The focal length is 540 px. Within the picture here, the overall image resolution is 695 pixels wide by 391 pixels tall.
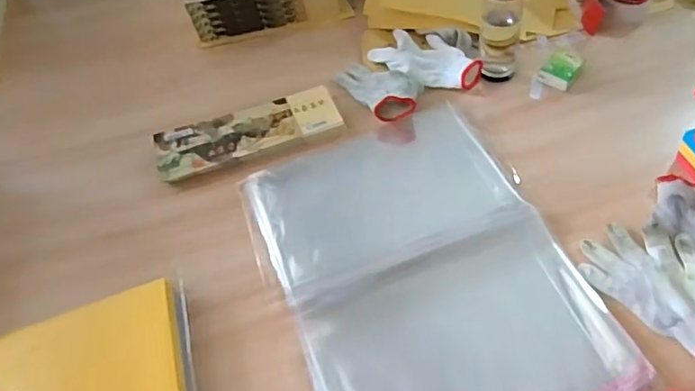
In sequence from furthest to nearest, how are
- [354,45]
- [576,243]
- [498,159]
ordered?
[354,45]
[498,159]
[576,243]

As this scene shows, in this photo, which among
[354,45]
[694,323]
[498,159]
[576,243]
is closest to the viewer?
[694,323]

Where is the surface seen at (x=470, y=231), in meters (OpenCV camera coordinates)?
(0.161, 0.047, 0.694)

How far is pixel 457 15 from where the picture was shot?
0.91m

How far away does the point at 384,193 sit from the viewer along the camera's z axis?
773 mm

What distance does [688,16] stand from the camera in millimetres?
913

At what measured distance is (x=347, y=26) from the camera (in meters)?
0.98

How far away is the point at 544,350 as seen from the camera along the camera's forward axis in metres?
0.58

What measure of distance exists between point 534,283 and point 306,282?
0.897ft

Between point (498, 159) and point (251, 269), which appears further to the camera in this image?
point (498, 159)

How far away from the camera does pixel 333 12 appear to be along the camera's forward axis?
40.49 inches

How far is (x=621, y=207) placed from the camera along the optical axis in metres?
0.67

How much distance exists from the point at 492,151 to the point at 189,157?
0.43m

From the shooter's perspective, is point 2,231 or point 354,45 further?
point 354,45

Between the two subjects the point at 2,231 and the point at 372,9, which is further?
the point at 372,9

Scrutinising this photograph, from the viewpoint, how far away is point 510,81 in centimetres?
87.5

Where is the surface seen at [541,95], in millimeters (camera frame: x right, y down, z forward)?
(314, -160, 830)

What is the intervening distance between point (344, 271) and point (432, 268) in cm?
10.9

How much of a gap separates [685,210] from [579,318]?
0.23 metres

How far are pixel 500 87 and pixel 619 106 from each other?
0.20 metres

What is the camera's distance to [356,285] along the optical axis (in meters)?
0.68

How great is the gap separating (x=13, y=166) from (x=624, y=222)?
873 mm

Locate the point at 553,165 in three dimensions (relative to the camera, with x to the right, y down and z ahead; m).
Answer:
(0.291, -0.041, 0.728)
